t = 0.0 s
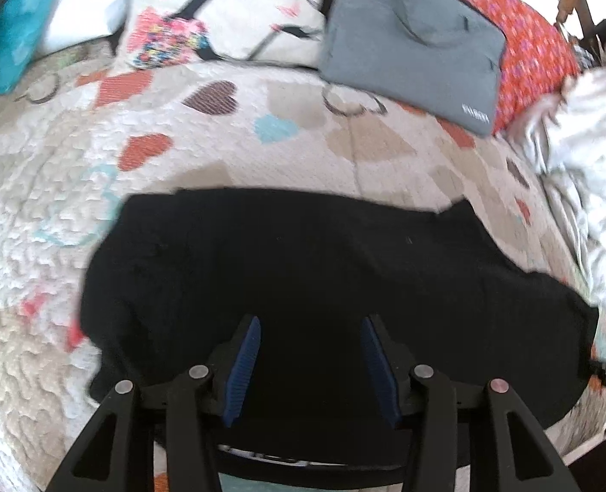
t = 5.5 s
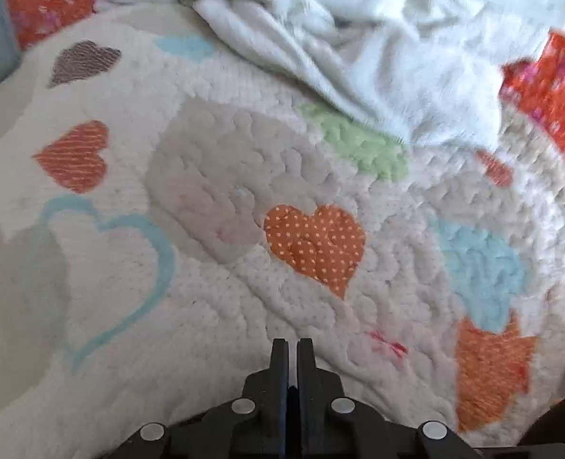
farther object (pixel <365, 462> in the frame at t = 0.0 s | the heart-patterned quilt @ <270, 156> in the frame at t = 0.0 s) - the heart-patterned quilt @ <270, 156> in the frame at t = 0.0 s
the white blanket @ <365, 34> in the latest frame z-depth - 0.202 m
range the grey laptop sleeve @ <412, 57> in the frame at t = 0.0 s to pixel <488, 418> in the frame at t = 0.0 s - 0.500 m
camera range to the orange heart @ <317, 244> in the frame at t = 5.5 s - 0.165 m
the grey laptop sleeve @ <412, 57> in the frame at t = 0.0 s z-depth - 0.344 m
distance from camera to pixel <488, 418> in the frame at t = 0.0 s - 0.050 m
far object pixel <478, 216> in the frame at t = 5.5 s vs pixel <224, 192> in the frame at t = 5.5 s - pixel <478, 216> in the frame at t = 5.5 s
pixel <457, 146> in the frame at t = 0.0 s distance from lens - 0.358 m
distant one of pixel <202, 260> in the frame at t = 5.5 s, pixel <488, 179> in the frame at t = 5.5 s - pixel <488, 179> in the frame at t = 5.5 s
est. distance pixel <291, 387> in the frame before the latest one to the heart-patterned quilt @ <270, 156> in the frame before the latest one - 0.205 m
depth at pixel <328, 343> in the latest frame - 0.141 m
